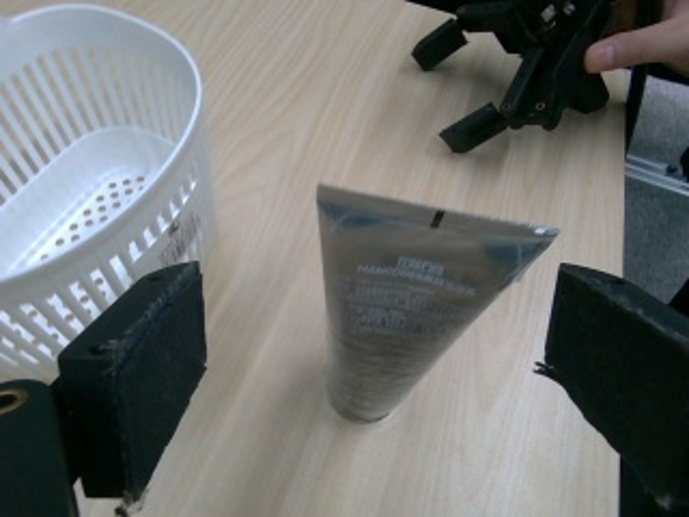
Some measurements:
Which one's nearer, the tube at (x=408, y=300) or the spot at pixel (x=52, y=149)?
the tube at (x=408, y=300)
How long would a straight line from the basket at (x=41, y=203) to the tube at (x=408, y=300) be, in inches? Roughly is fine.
approx. 9 inches
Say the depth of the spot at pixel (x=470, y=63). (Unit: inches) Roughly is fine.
approx. 16 inches
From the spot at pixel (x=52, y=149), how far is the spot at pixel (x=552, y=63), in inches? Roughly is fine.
approx. 12 inches
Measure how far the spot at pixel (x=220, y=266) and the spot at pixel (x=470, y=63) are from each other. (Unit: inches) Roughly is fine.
approx. 11 inches
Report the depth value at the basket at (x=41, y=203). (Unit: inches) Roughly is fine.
approx. 10 inches
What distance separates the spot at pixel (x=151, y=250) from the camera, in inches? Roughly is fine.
approx. 7 inches
